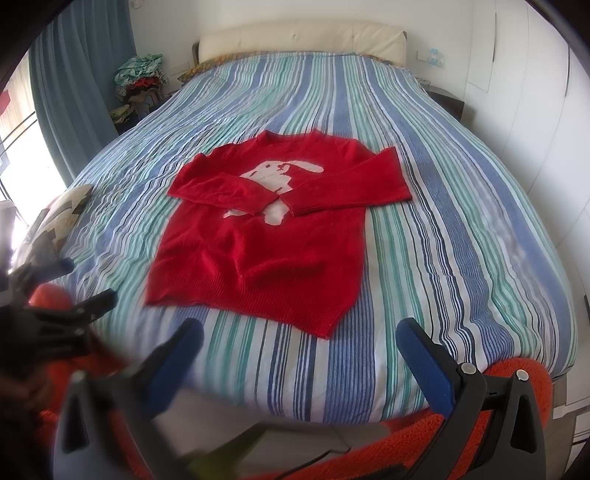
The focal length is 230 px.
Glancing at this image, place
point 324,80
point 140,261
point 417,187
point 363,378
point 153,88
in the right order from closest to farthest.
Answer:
1. point 363,378
2. point 140,261
3. point 417,187
4. point 324,80
5. point 153,88

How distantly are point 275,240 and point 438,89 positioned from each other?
6.229 ft

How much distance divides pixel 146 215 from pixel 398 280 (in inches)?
18.20

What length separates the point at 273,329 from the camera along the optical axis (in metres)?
0.251

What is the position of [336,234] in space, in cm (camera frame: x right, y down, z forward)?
(5.4, -3.1, 32.3)

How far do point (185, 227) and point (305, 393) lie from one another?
31.4 cm

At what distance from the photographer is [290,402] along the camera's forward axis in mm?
208

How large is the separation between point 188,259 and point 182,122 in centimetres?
84.7

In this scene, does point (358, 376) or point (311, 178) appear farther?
point (311, 178)

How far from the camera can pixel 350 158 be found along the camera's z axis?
0.441m

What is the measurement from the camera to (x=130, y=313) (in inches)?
10.11

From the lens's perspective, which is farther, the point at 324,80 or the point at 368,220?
the point at 324,80

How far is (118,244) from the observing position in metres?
0.339

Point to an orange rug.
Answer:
[421, 438]

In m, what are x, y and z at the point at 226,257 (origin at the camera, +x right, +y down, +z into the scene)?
(-0.101, 0.001, 0.311)

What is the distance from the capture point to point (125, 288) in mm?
280

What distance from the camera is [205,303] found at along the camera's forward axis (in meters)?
0.271

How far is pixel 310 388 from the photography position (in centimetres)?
21.2
